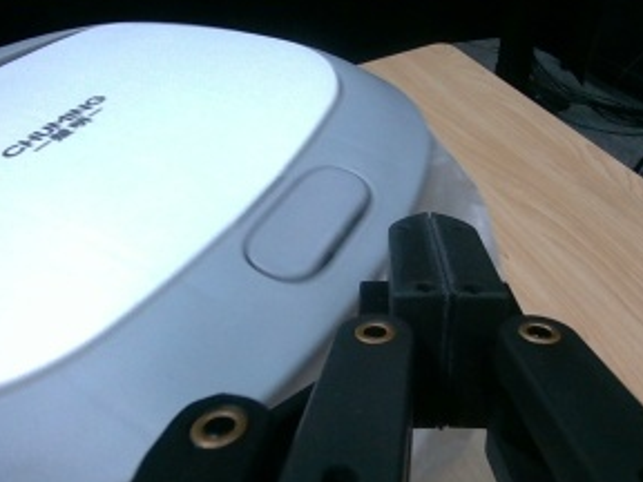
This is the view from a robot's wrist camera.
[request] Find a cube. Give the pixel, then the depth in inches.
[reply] This photo doesn't show any cube.
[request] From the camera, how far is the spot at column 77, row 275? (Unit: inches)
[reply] 4.9 inches.
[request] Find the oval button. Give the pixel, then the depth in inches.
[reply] column 304, row 222, 5.0 inches
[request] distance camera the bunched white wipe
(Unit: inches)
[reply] There isn't a bunched white wipe in this view.
